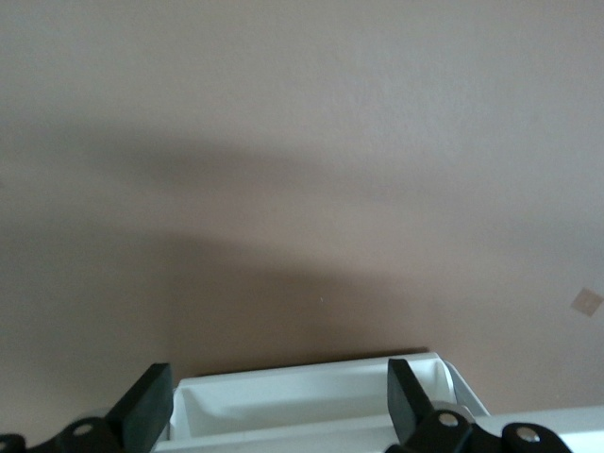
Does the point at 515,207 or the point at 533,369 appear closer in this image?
the point at 515,207

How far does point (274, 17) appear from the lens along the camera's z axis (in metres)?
0.27

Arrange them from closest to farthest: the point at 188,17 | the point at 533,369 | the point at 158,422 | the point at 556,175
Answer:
1. the point at 158,422
2. the point at 188,17
3. the point at 556,175
4. the point at 533,369

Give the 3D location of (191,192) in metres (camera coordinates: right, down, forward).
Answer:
(-0.095, -0.031, 0.306)

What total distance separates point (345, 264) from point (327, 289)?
29 millimetres

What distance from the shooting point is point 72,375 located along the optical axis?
346 millimetres

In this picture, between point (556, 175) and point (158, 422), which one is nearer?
point (158, 422)

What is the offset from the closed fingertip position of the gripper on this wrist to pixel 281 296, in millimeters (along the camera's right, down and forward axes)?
(-11, -1, 175)

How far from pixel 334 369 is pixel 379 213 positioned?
157 millimetres

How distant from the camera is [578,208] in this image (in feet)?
1.10

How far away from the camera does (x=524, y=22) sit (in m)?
0.29

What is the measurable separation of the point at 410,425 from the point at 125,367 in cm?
31.7

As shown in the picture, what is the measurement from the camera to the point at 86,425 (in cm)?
10.4

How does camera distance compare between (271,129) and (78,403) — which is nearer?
(271,129)

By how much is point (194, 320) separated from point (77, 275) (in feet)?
0.36

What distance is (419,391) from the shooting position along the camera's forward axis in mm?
122

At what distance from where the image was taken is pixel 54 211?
30.1cm

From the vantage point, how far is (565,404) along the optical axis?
0.40 meters

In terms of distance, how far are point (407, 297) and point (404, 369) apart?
220 millimetres

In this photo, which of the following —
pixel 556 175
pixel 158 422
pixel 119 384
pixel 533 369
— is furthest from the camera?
pixel 533 369

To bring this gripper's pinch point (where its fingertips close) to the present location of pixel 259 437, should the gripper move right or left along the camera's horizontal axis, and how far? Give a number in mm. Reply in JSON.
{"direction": "left", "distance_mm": 26}

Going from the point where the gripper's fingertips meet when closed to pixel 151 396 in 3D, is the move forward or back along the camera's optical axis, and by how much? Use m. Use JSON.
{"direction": "back", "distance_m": 0.034}

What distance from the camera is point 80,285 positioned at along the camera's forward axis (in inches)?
12.64

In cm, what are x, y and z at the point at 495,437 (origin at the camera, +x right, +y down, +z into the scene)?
(5.4, 5.9, 10.3)

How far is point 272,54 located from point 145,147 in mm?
124

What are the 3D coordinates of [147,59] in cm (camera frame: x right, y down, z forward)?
(-11.9, -12.9, 27.5)

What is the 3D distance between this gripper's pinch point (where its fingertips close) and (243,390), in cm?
20.8
